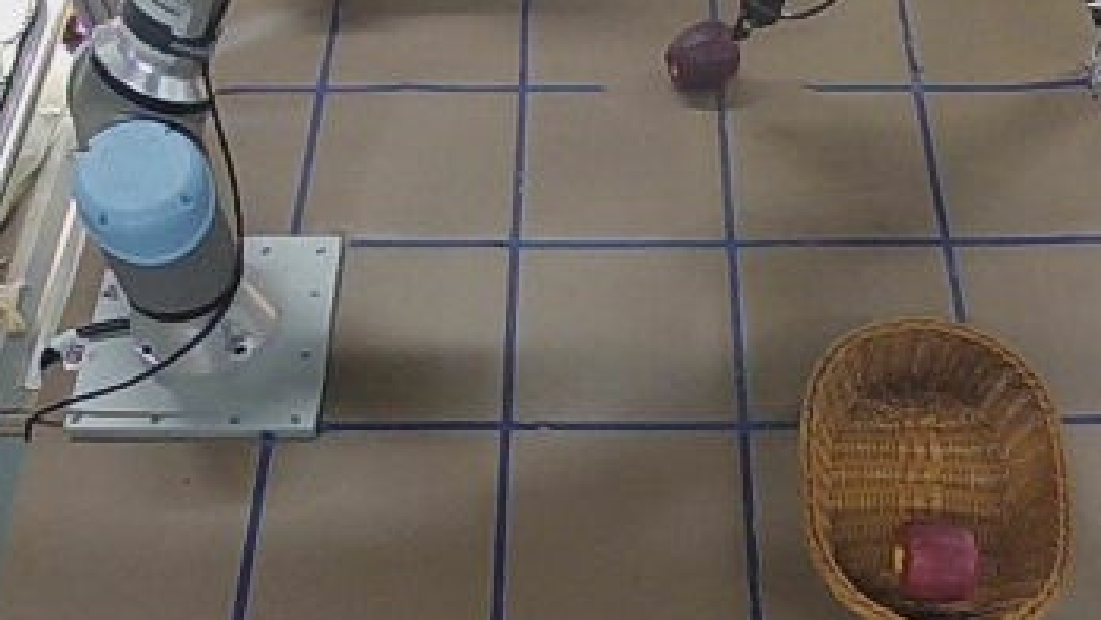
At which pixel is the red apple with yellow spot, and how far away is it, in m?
(934, 564), 1.008 m
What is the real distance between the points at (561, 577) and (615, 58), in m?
0.709
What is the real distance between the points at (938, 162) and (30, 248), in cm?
182.7
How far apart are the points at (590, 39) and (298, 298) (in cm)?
51.8
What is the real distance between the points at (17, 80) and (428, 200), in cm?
149.6
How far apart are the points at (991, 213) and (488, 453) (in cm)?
63.2
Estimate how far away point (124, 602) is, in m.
1.088
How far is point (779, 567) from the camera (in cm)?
109.9
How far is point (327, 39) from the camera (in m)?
1.462
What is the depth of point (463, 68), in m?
1.443
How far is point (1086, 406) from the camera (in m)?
1.185
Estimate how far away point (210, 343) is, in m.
1.163
